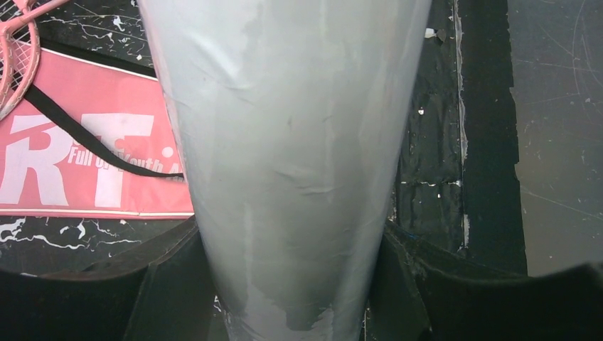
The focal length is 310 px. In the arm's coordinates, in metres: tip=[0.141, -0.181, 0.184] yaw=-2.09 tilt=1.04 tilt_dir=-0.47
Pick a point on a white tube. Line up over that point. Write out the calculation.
White tube: at (291, 157)
Going straight down, the gripper lands at: (291, 210)
Gap right in the image ≈ 0.007 m
Gap up in the image ≈ 0.008 m
Image right, in the arm's axes = (cos(yaw), sin(yaw)) = (cos(-2.09), sin(-2.09)) = (-0.496, -0.868)
Image up, in the arm's axes = (-sin(yaw), cos(yaw)) = (0.868, -0.496)
Move = gap right · image right + gap up · image up = 0.007 · (-0.496, -0.868) + 0.008 · (0.868, -0.496) = (0.003, -0.010) m
Goal = tip + move = (0.141, -0.181) + (0.003, -0.010) = (0.144, -0.191) m
Length of the move = √(0.003² + (-0.010)²) = 0.010 m
Lined up already (within 0.02 m)? 0.010 < 0.02, so yes
